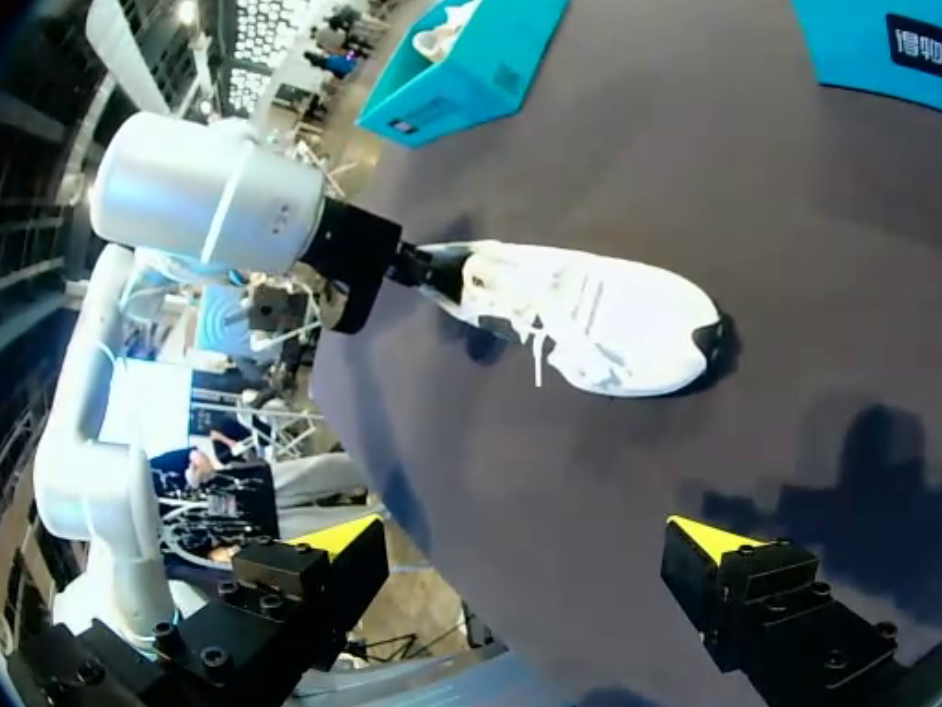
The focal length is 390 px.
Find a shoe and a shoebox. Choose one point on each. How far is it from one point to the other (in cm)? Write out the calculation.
Shoe: pixel (633, 330), depth ~ 24.7 cm
Shoebox: pixel (420, 100), depth ~ 47.4 cm
Difference in the image plane ~ 47.3 cm
Depth difference = 47.4 - 24.7 = 22.7 cm
Total distance = sqrt(difference in the image plane**2 + depth difference**2) = sqrt(47.3**2 + 22.7**2) = 52.5 cm
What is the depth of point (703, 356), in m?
0.23
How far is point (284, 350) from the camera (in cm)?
269.9
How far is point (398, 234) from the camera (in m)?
0.31
